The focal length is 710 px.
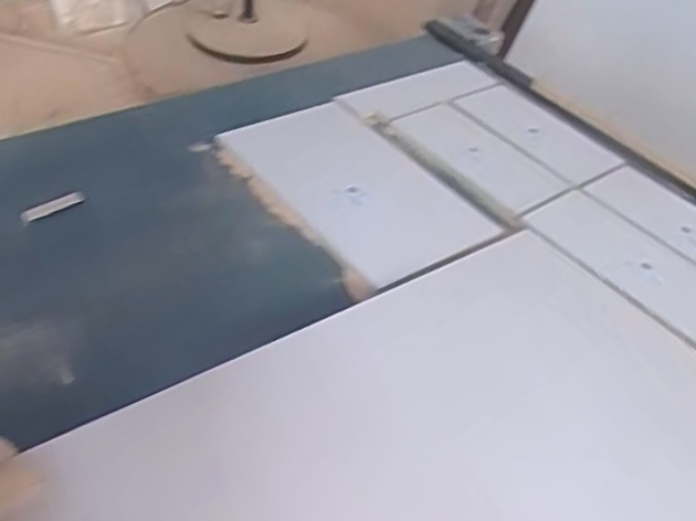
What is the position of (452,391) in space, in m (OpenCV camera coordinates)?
(0.133, 0.167, 0.900)

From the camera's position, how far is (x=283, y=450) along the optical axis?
845 mm

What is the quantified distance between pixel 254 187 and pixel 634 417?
662 millimetres

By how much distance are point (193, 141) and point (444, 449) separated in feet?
2.169

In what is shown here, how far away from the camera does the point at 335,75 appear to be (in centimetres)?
137.8

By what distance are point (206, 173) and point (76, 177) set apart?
200 mm

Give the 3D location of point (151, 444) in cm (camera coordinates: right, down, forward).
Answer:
(-21.8, 20.5, 78.5)

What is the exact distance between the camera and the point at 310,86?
1.338 meters

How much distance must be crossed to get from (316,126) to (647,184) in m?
0.585

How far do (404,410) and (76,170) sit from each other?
2.128 ft

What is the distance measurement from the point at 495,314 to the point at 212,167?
533 millimetres

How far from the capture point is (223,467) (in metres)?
0.818

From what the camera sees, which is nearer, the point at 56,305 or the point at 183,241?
the point at 56,305

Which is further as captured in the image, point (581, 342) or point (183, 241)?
point (183, 241)

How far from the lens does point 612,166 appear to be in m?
1.252

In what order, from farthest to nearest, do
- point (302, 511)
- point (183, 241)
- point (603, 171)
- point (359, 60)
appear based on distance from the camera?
1. point (359, 60)
2. point (603, 171)
3. point (183, 241)
4. point (302, 511)

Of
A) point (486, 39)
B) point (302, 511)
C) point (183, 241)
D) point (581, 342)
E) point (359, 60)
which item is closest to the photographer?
point (302, 511)

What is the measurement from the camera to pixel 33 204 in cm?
105.7

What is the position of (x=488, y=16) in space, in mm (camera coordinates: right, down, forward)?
(544, -945, 2726)

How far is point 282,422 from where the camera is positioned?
2.779 ft

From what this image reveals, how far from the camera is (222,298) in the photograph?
0.952 m

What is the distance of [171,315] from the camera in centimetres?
93.2

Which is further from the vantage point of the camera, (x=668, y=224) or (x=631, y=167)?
(x=631, y=167)
